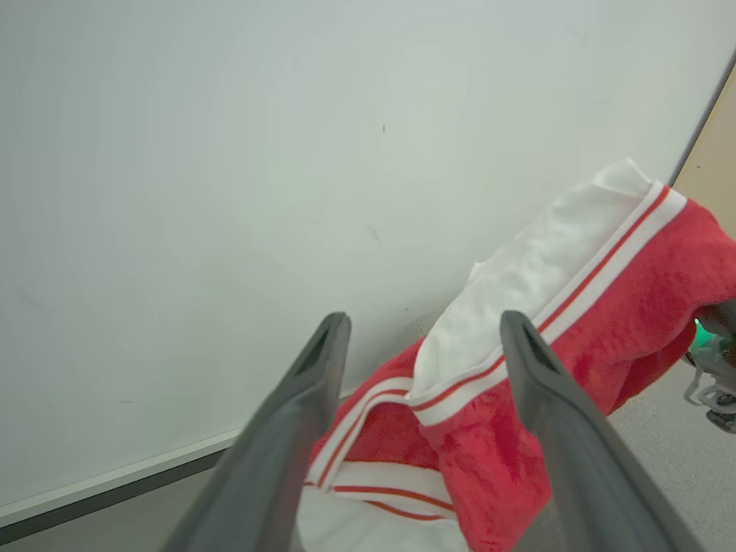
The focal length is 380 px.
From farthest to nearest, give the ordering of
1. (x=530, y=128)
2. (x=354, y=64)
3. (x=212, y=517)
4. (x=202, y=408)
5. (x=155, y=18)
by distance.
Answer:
(x=530, y=128), (x=202, y=408), (x=354, y=64), (x=155, y=18), (x=212, y=517)

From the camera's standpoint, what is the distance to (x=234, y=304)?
21.97 inches

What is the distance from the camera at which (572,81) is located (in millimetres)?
752

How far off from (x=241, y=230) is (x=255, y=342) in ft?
0.617

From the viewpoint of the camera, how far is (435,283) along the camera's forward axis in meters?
0.799

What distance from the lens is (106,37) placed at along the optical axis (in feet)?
1.195

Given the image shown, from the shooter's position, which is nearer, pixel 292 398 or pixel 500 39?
pixel 292 398

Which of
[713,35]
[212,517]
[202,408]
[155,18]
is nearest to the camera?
[212,517]

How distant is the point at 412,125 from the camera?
1.935 ft

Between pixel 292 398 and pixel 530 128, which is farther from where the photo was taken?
pixel 530 128

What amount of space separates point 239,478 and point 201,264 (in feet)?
1.589

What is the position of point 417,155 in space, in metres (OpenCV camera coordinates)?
(0.083, -0.199, 0.620)

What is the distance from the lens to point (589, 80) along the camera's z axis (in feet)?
2.561

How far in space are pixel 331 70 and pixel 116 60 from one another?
227mm

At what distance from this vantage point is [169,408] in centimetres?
57.2

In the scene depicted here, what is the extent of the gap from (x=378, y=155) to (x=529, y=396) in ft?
1.793

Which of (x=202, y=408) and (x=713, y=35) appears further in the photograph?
(x=713, y=35)

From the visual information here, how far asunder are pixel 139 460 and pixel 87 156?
0.441m

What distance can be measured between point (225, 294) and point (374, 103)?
0.338 m

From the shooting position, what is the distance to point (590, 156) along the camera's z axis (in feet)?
3.049

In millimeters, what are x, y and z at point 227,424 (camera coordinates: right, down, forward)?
(-235, 251, 650)

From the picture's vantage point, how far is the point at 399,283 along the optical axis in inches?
28.98

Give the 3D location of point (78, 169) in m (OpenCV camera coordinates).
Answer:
(-0.281, -0.104, 0.396)
